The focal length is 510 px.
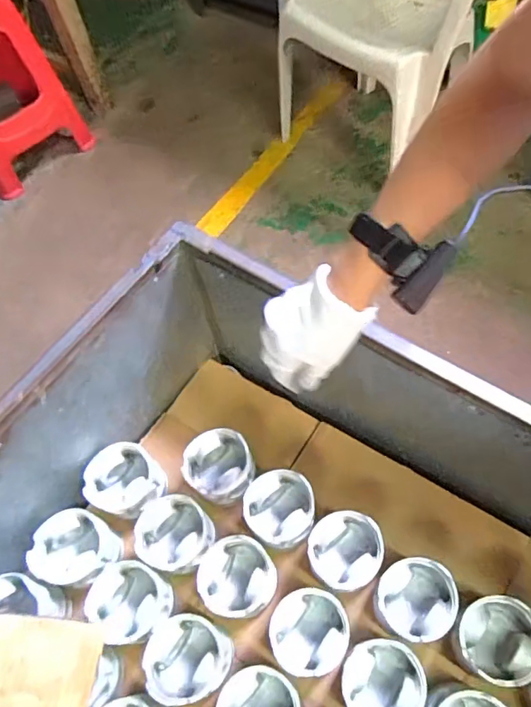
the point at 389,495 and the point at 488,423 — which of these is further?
the point at 389,495

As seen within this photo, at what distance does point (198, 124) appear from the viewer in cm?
177.7

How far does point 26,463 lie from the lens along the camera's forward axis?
61.6cm

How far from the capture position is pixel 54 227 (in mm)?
1547

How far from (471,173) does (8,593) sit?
2.289 ft

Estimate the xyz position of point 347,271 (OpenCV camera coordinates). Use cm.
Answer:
(23.3, -22.4, 141.4)

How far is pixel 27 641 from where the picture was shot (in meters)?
0.517

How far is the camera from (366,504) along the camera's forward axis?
697mm

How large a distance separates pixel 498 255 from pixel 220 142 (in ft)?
3.311

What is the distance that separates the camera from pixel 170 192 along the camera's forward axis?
1719 mm

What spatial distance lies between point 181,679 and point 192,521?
0.189 metres

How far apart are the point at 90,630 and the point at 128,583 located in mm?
110

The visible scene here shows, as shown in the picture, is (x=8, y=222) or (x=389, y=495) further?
(x=8, y=222)

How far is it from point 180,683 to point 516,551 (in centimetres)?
46.4

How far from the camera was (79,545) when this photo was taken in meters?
0.684

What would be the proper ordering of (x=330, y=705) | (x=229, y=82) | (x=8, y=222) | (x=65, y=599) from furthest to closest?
(x=229, y=82)
(x=8, y=222)
(x=65, y=599)
(x=330, y=705)

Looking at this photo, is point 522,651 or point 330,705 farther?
point 330,705

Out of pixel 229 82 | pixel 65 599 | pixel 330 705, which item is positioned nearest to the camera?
pixel 330 705

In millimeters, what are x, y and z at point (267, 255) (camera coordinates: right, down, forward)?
(14, -269, 1432)

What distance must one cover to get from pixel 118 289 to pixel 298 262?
2.826 feet

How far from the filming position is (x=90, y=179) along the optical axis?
5.272 feet

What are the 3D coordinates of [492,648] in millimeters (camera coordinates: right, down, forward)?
(273, 355, 568)

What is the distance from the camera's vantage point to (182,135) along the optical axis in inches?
69.47
